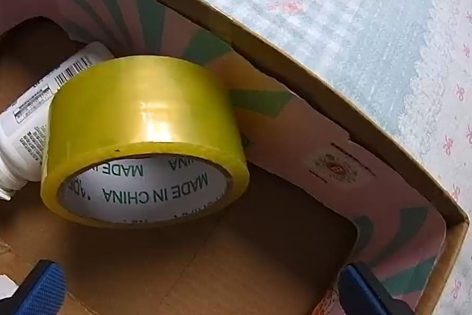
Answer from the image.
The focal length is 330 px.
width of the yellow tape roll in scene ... 77 millimetres
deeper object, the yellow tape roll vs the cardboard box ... The cardboard box
